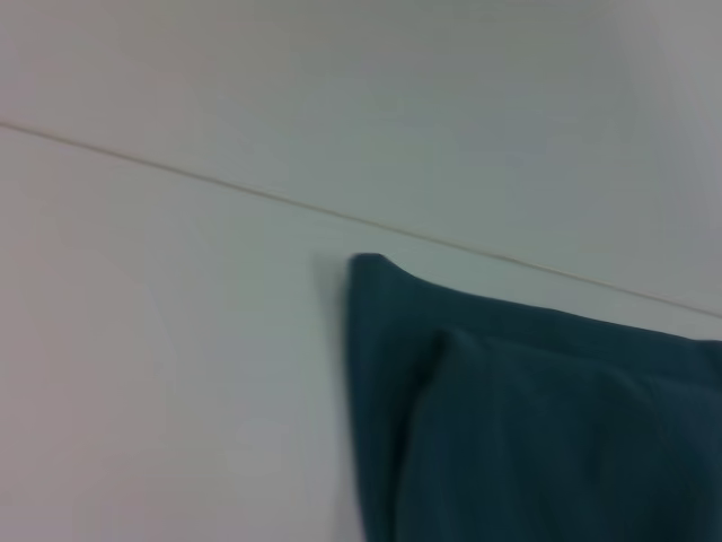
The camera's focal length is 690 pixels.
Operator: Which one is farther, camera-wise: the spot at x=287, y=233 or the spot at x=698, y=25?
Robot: The spot at x=698, y=25.
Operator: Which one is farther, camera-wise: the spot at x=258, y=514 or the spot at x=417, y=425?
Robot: The spot at x=417, y=425.
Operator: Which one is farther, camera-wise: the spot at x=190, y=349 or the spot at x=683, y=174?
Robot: The spot at x=683, y=174.
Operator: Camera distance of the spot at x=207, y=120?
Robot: Roughly 12.1 inches.
